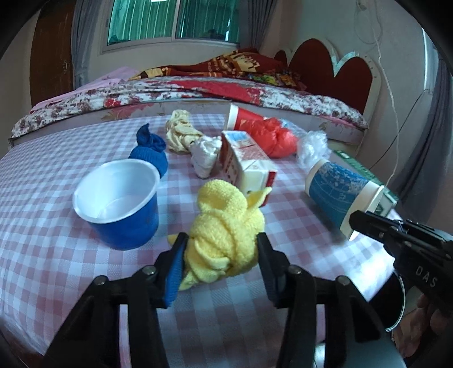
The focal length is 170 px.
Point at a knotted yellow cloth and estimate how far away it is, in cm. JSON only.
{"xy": [220, 248], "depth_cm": 9.7}
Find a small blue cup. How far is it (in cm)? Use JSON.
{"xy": [117, 197], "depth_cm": 17.1}
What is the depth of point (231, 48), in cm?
147.4
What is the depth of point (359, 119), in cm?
69.2
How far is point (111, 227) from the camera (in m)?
0.104
